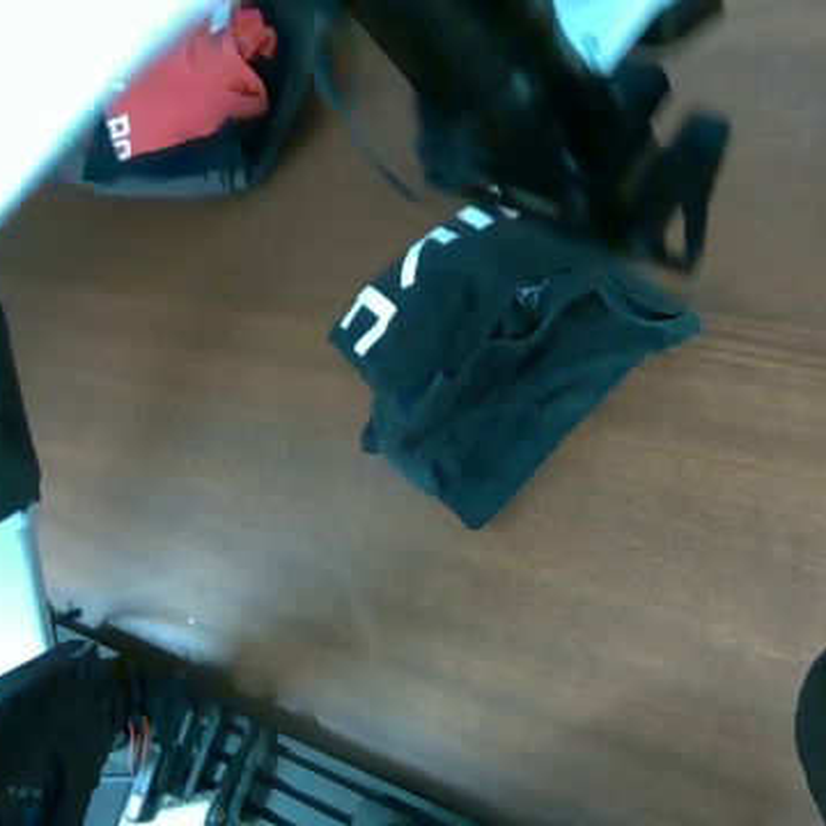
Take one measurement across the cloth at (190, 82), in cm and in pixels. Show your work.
True size: about 18.6 cm
Endpoints: (105, 116), (272, 51)
Size in the image = sqrt((272 - 105)^2 + (116 - 51)^2) = 179 px
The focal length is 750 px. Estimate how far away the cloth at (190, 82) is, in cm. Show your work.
Distance = focal length * true size / size in the image = 750 * 18.6 / 179 = 77.9 cm
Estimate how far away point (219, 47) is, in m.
0.72
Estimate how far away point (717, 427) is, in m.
0.49
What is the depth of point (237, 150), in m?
0.73
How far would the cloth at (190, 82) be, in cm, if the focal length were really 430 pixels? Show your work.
Distance = focal length * true size / size in the image = 430 * 18.6 / 179 = 44.7 cm
